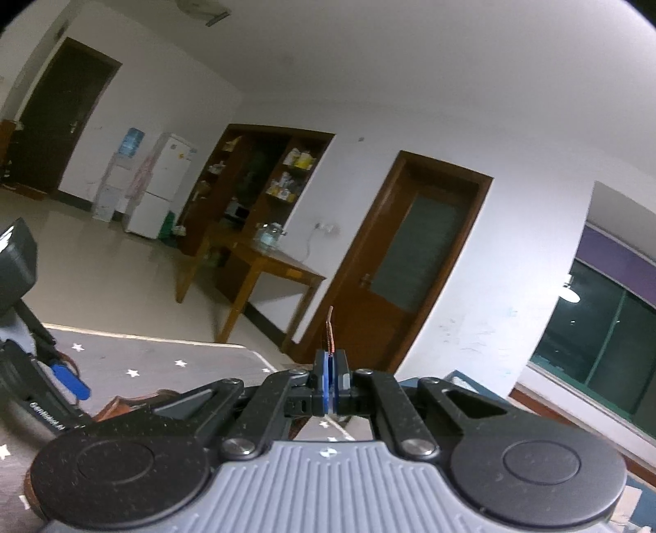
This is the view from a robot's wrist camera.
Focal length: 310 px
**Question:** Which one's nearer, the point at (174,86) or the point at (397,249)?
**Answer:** That would be the point at (397,249).

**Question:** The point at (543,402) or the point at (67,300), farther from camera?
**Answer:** The point at (543,402) is further.

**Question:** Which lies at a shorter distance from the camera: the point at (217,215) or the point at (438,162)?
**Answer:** The point at (438,162), by the look of it.

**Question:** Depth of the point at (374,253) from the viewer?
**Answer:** Its depth is about 8.5 ft.

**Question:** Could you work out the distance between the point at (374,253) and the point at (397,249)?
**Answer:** I get 0.7 ft.

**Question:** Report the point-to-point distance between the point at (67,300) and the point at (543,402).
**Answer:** Close to 11.0 ft.

